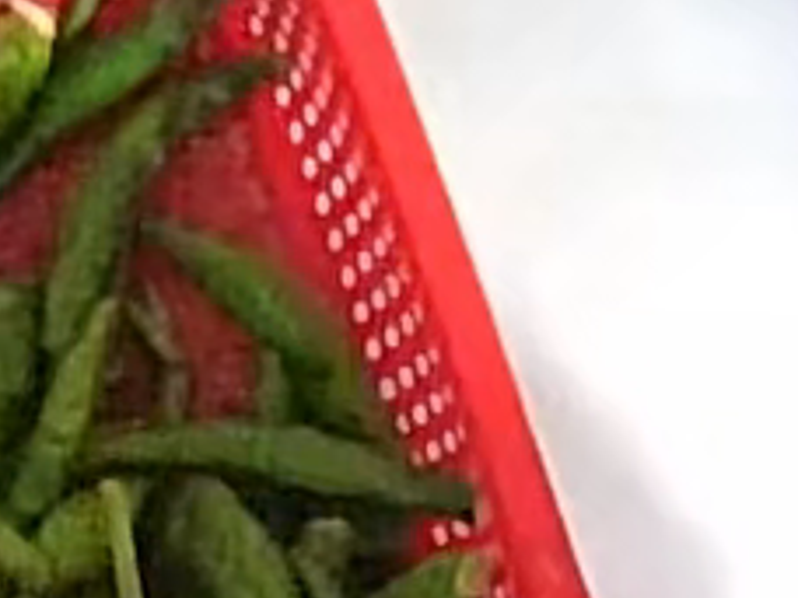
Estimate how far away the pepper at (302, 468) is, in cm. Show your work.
Edge pixels: (93, 443), (469, 490)
Physical span ≈ 10.1 cm
Apparent span = √((469 − 93)² + (490 − 443)²) = 379 px
Focal length ≈ 2000 px
Depth = focal length × physical span / apparent span = 2000 × 10.1 / 379 = 53.3 cm
